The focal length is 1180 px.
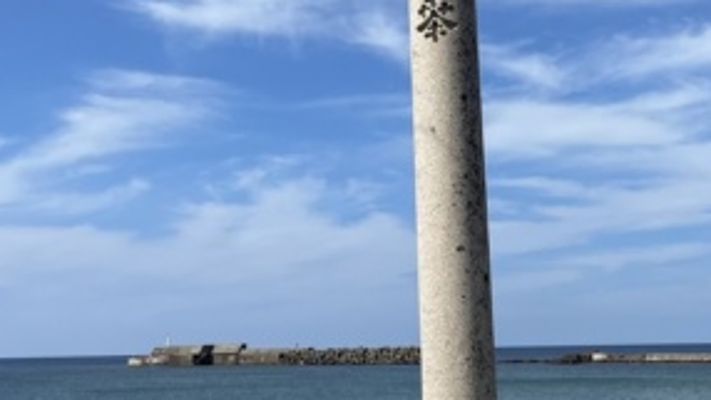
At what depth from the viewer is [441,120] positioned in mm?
8024

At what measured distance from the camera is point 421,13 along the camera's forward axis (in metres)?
8.16

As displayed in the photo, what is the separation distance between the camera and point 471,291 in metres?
7.88

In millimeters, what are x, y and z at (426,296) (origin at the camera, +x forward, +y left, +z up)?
(7956, -481, -643)

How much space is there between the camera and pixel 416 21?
8.17m

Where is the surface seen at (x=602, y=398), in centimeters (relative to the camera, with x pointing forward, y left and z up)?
(6682, -1405, -1133)

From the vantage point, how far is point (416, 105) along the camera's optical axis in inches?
320

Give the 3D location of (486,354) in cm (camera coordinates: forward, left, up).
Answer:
(789, -87, -102)

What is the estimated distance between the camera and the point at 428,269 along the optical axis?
7942 millimetres

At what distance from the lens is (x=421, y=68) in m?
8.12

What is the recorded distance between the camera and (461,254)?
7871 mm

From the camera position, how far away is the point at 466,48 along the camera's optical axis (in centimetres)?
812
